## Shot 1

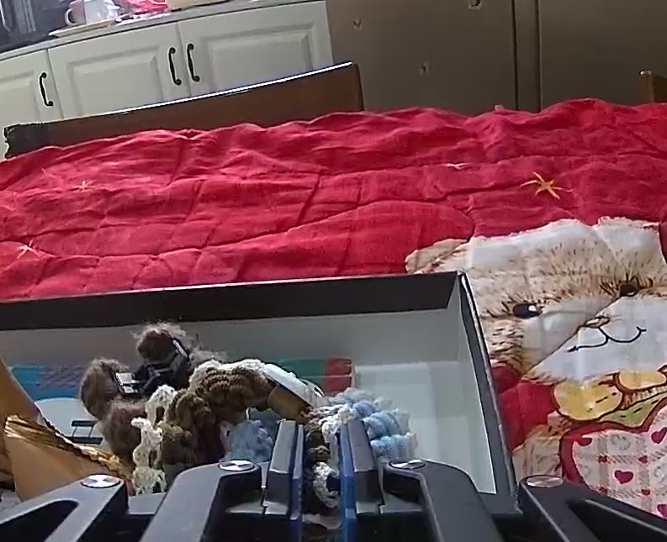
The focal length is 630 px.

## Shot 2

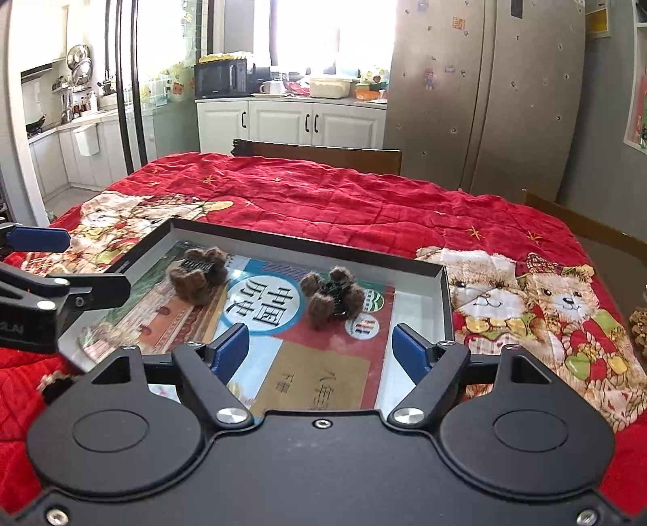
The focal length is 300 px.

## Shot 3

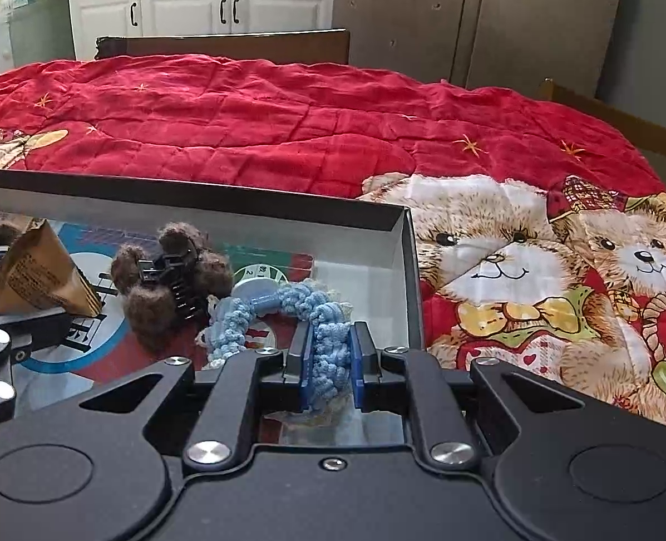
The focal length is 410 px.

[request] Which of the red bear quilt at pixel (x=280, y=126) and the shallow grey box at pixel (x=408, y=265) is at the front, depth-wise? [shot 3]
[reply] the shallow grey box
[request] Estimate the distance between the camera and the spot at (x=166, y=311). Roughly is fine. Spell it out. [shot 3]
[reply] sixteen centimetres
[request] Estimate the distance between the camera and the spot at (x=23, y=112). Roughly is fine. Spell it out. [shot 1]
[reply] one hundred eighty-two centimetres
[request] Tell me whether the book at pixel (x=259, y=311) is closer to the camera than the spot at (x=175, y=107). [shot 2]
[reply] yes
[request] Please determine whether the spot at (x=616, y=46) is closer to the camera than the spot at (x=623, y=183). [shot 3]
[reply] no
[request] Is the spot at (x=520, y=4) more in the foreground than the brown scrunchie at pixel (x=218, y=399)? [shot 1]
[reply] no
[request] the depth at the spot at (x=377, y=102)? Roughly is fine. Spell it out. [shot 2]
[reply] one hundred sixty centimetres
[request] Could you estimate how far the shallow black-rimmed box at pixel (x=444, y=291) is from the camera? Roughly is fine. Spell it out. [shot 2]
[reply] twenty-six centimetres
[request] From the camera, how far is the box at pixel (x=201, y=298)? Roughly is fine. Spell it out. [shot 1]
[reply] twenty-five centimetres
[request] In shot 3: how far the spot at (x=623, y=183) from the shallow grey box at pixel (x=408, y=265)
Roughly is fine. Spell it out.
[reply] twenty-nine centimetres
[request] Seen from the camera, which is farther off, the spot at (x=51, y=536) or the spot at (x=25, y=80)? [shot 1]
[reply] the spot at (x=25, y=80)
